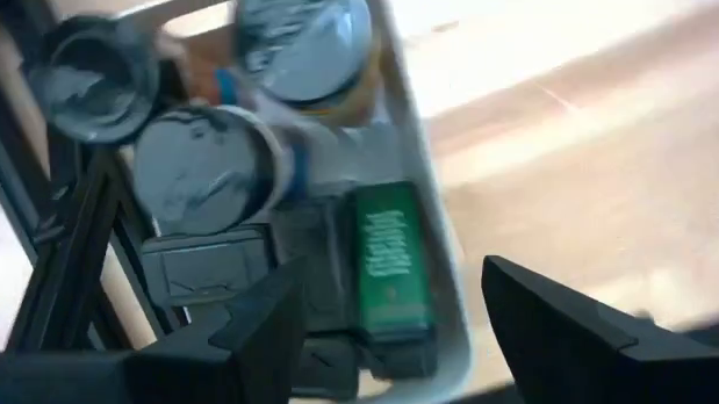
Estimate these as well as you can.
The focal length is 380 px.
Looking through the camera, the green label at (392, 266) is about 0.156 m away.
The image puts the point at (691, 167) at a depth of 0.226 m.
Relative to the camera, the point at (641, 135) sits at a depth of 0.224 m.
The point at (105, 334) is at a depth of 0.241 m.
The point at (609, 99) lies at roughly 0.222 m from the camera.
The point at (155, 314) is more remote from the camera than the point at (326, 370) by 0.073 m.
